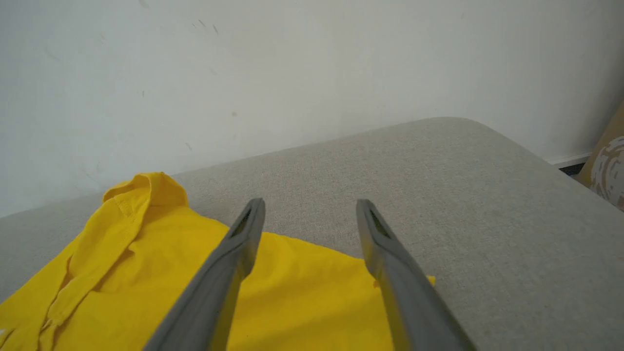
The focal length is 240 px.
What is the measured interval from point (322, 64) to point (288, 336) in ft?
1.402

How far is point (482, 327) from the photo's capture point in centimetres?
15.7

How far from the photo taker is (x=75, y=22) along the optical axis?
0.371 metres

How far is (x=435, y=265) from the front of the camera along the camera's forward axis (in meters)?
0.199

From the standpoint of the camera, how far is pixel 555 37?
442 mm

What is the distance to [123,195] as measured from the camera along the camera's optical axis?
0.764 feet

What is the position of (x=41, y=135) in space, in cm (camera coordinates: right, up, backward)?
(-56.7, 8.3, -48.3)

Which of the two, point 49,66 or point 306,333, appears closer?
point 306,333

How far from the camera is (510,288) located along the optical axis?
6.82 inches

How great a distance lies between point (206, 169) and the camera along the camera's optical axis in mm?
419

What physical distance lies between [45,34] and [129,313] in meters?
0.498

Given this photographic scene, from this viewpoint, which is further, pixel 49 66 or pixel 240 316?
pixel 49 66

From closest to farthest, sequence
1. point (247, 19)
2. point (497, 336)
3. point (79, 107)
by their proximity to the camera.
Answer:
point (497, 336) → point (247, 19) → point (79, 107)

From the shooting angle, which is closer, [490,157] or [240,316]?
[240,316]

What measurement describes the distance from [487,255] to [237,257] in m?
0.214

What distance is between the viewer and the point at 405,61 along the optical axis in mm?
456

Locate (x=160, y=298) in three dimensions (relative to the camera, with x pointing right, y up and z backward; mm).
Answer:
(-121, -101, -192)

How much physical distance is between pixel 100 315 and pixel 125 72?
419 millimetres

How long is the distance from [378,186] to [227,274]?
238 mm

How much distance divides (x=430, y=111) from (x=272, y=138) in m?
0.354

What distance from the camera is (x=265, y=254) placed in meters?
0.215

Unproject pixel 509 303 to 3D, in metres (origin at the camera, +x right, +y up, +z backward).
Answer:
(0.143, -0.092, -0.165)

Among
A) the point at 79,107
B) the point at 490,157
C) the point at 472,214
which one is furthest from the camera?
the point at 79,107
